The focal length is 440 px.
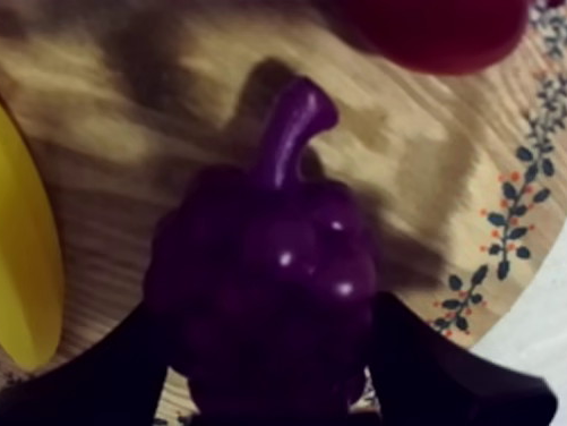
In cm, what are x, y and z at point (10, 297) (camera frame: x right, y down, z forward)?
(-8.5, 2.6, 11.6)

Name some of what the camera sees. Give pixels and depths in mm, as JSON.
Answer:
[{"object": "small red fruit", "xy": [431, 30], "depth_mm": 91}]

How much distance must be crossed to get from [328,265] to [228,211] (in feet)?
0.087

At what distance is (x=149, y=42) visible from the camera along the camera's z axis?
0.122m

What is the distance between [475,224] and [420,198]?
2.5cm

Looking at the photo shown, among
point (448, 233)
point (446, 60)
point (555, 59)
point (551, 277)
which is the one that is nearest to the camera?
point (446, 60)

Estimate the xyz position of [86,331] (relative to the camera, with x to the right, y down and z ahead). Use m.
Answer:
(-0.081, 0.049, 0.164)

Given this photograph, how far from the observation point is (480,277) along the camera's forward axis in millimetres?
157

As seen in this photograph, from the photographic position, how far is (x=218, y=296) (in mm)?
99

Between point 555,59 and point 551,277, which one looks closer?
point 555,59

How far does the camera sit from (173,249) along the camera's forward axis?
0.105 m

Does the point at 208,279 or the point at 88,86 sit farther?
the point at 88,86

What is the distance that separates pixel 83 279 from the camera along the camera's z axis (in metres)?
0.154

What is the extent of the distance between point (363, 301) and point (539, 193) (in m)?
0.089

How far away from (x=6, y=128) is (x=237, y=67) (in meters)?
0.077

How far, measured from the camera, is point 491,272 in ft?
0.512

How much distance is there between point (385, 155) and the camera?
0.142 meters

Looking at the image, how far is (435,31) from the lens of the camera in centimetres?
9.1
